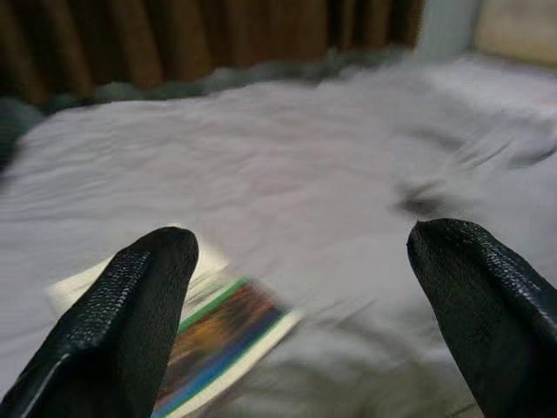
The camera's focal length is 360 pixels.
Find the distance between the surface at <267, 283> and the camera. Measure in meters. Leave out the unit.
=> 0.482
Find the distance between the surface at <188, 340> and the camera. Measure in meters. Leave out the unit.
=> 0.407
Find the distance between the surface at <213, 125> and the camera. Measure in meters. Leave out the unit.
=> 0.954
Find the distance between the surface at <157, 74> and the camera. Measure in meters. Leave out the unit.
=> 1.025
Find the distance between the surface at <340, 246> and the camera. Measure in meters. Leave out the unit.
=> 0.542
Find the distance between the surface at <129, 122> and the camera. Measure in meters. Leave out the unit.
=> 0.985
